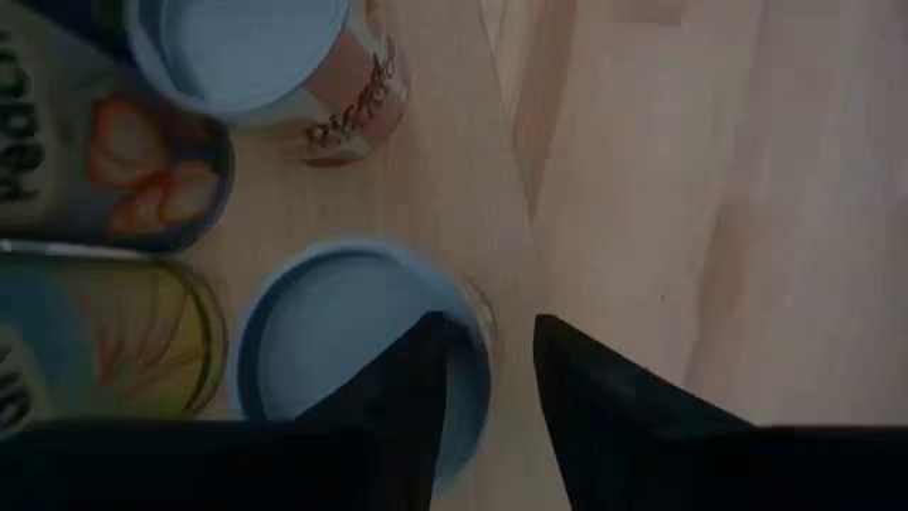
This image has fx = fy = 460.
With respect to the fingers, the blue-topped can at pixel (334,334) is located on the left.
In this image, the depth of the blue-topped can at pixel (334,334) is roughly 0.110 meters.
